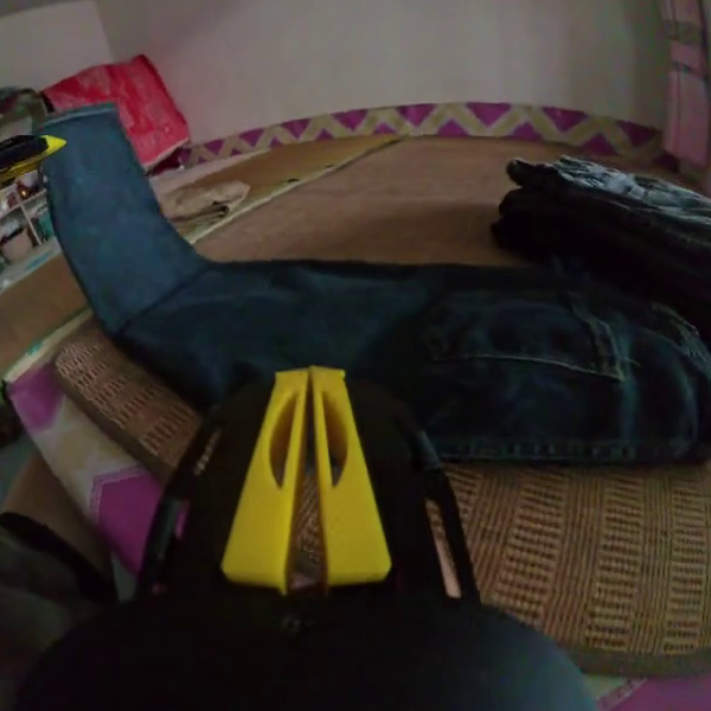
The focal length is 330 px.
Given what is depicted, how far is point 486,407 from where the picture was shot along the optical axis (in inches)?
8.99

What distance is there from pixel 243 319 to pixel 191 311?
9.7cm

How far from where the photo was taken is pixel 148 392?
33.5cm

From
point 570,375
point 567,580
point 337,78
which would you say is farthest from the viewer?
point 337,78

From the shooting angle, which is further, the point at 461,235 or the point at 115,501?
the point at 461,235

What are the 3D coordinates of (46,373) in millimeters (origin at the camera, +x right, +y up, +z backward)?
(-492, -24, -396)

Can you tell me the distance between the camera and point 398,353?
0.31 m

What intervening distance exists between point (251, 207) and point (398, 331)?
65.8 cm

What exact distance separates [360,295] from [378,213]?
12.35 inches

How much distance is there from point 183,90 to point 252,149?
83.9 cm

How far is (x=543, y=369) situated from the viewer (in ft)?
0.76

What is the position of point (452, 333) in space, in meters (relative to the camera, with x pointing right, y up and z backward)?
(0.085, 0.020, -0.293)

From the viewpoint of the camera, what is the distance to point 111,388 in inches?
13.70

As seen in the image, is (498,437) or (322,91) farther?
(322,91)

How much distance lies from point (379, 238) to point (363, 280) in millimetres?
148

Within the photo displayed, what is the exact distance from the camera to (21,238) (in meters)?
1.57

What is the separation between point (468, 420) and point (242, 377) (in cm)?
19.7

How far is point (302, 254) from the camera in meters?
0.53

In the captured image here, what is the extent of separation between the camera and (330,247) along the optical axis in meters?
0.54

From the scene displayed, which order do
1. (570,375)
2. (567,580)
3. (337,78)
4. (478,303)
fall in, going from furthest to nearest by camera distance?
1. (337,78)
2. (478,303)
3. (570,375)
4. (567,580)

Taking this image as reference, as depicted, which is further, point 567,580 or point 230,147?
point 230,147

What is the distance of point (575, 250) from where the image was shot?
0.37 metres

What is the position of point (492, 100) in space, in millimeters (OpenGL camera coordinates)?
(708, 1245, -1334)
